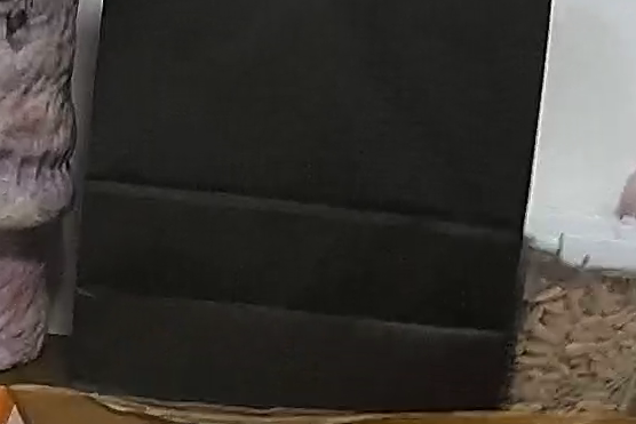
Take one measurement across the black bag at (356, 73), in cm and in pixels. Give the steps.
True span ≈ 25.1 cm
Endpoints: (101, 46), (540, 93)
Apparent span = √((540 − 101)² + (93 − 46)²) = 442 px
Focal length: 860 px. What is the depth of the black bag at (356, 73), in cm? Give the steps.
Depth = focal length × true span ÷ apparent span = 860 × 25.1 ÷ 442 = 48.8 cm
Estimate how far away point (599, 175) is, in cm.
58.1
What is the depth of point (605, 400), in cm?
50.8
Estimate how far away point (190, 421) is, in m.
0.344
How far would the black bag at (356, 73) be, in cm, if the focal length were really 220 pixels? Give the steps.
Depth = focal length × true span ÷ apparent span = 220 × 25.1 ÷ 442 = 12.5 cm
